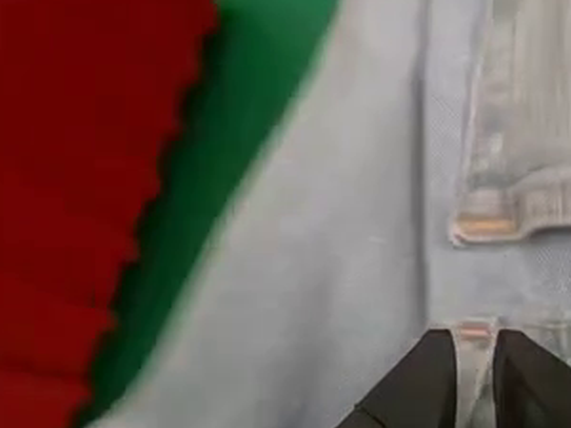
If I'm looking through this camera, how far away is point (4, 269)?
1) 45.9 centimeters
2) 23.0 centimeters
2)
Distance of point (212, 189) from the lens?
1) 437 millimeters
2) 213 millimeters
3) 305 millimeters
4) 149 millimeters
3)
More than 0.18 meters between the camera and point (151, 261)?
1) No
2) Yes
2)
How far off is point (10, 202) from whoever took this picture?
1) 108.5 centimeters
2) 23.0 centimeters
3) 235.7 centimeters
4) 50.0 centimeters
2)
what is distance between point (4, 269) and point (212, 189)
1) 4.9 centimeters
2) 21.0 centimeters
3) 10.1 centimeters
3)
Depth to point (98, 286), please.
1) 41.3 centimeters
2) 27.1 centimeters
2)
